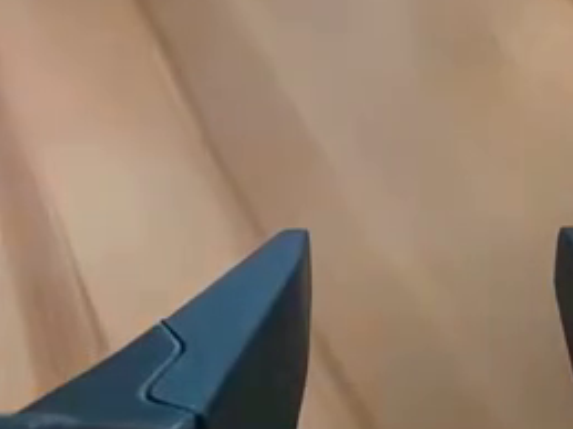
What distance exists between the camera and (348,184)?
0.240 metres

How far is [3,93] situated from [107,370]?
8.94 inches

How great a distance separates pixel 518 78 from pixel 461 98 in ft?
0.076

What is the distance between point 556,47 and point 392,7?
6.4 centimetres

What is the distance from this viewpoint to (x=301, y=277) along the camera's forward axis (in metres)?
0.097

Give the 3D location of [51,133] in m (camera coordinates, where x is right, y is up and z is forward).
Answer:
(-0.081, 0.029, 0.262)

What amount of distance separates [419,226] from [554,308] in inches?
1.91

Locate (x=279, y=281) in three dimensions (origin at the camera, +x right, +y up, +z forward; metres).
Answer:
(-0.001, -0.008, 0.088)

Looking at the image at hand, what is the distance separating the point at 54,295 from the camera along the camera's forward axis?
236 mm

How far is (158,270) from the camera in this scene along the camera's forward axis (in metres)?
0.235

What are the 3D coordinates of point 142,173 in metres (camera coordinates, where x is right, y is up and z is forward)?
(-0.048, 0.014, 0.251)

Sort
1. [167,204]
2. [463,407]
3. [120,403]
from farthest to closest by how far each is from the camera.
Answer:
[167,204]
[463,407]
[120,403]

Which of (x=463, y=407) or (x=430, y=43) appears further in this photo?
(x=430, y=43)

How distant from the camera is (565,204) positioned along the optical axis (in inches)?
8.92

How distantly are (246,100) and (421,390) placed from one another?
0.116 metres

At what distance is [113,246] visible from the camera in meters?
0.241

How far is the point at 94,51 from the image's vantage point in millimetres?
276

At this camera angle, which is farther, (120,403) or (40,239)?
(40,239)

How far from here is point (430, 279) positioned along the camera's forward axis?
0.729 feet

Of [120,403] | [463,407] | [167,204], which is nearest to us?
[120,403]

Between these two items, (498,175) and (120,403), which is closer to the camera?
(120,403)

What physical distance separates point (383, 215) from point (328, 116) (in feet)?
0.141

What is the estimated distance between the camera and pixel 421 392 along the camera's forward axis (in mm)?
209
